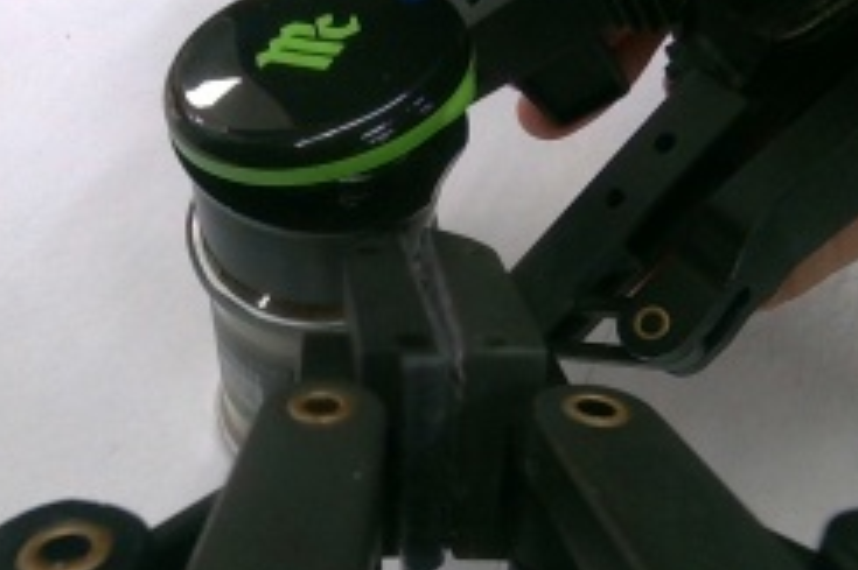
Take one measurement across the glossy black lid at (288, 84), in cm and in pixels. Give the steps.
Real size ≈ 3.8 cm
Edge pixels: (170, 108), (469, 48)
Size in the image = √((469 - 170)² + (108 - 48)²) = 305 px
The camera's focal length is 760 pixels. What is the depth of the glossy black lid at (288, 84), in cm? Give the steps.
Depth = focal length · real size / size in the image = 760 · 3.8 / 305 = 9.5 cm
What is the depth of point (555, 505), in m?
0.075
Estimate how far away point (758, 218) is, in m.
0.096
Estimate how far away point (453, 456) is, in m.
0.089
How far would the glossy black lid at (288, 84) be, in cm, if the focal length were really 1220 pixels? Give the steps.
Depth = focal length · real size / size in the image = 1220 · 3.8 / 305 = 15.2 cm
